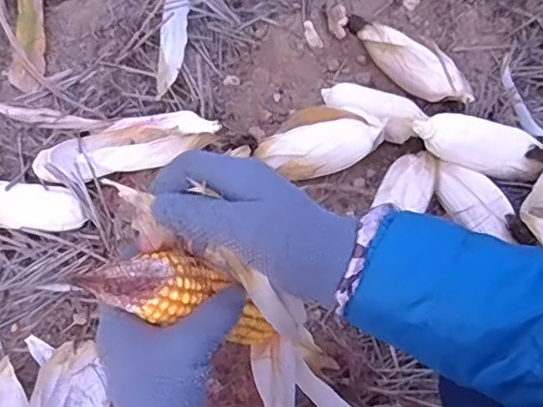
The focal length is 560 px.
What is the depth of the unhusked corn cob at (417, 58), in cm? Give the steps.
Edge pixels: (349, 16), (474, 100)
Actual span ≈ 24.0 cm
Apparent span = √((474 − 349)² + (100 − 16)²) = 151 px
Distance from the camera = focal length × actual span / apparent span = 560 × 24.0 / 151 = 89.0 cm
